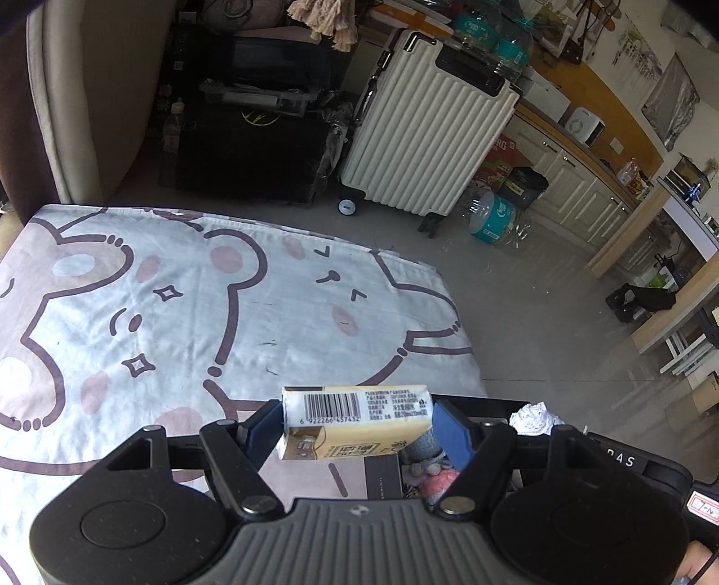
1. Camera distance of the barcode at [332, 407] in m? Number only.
0.132
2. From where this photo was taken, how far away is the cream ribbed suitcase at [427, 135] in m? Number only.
0.739
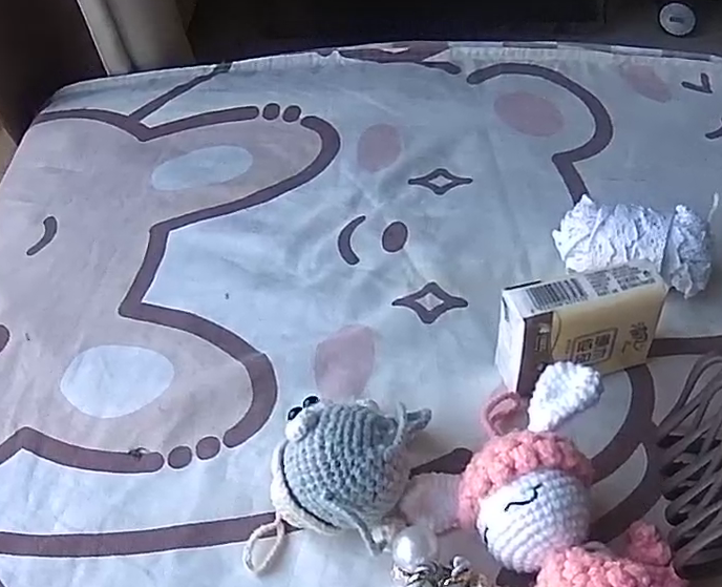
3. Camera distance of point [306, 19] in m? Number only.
0.881
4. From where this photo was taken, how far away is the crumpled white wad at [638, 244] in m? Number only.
0.378
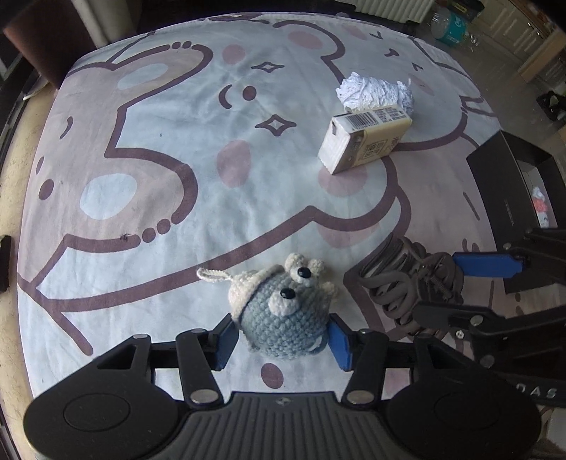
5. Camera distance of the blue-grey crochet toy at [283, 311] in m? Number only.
0.130
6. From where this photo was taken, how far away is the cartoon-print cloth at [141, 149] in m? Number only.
0.206
